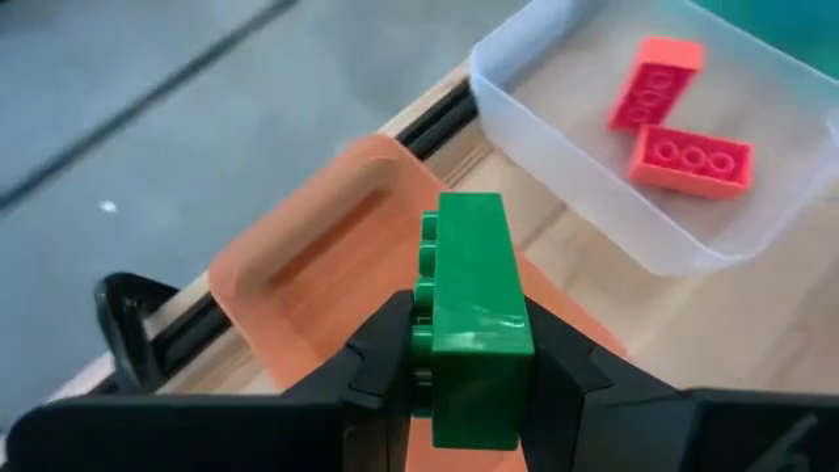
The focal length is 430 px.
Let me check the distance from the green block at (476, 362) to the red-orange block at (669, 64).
The real-world distance between the green block at (476, 362) and the red-orange block at (669, 64) is approximately 239 millimetres.
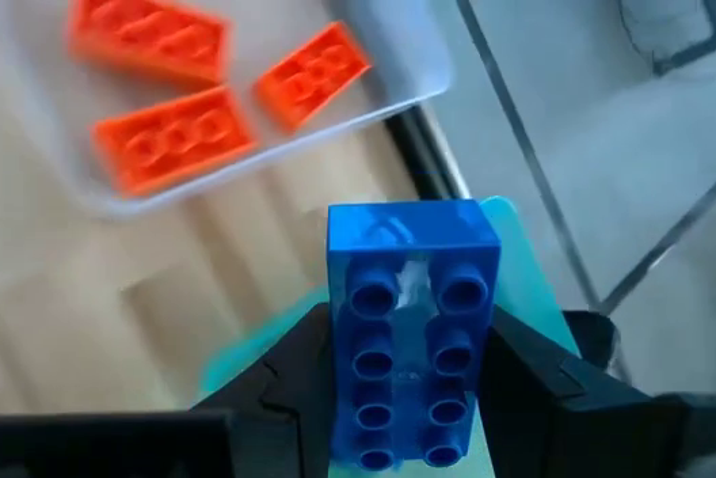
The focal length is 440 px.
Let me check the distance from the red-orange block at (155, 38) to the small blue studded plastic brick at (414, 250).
The real-world distance between the red-orange block at (155, 38) and the small blue studded plastic brick at (414, 250) is approximately 189 millimetres.
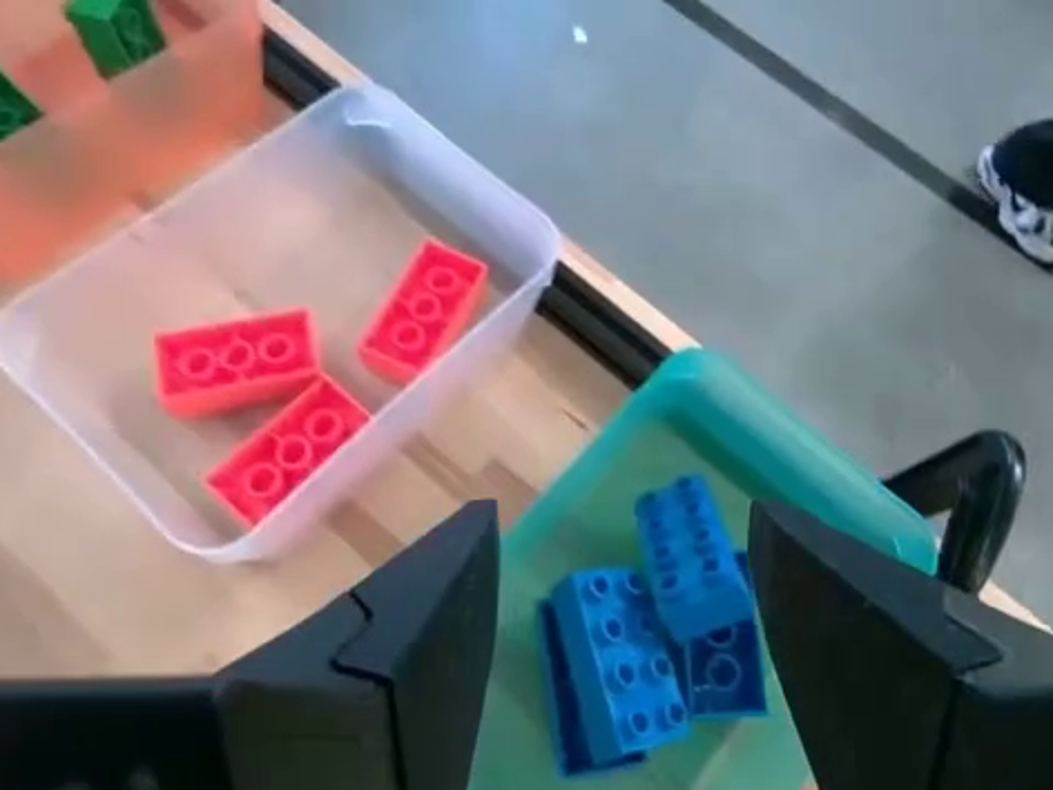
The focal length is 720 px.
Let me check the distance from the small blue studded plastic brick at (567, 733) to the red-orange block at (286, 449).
The real-world distance between the small blue studded plastic brick at (567, 733) and the red-orange block at (286, 449) is approximately 157 millimetres.
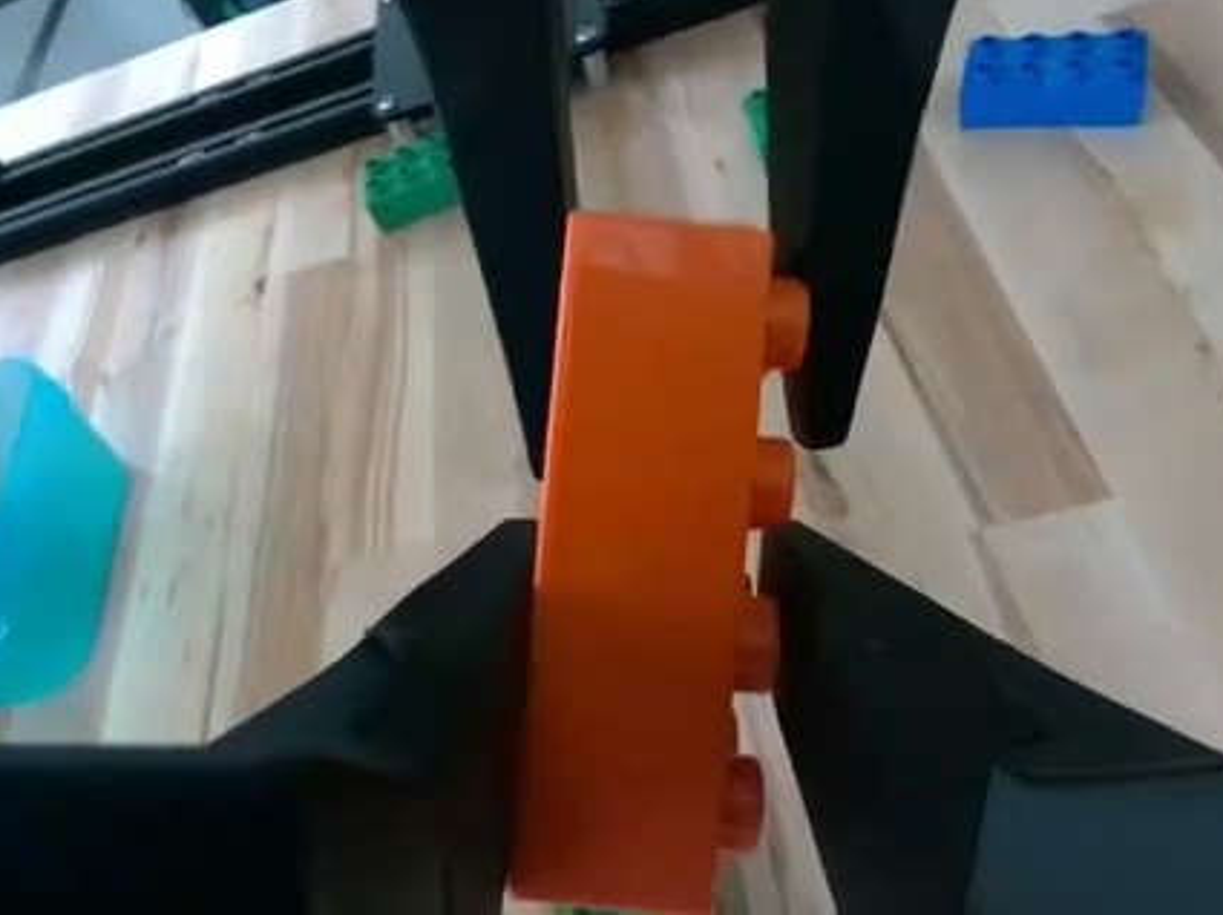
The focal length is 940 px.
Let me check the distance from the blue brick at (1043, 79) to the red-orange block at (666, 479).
The real-world distance between the blue brick at (1043, 79) and the red-orange block at (666, 479) is approximately 335 millimetres.
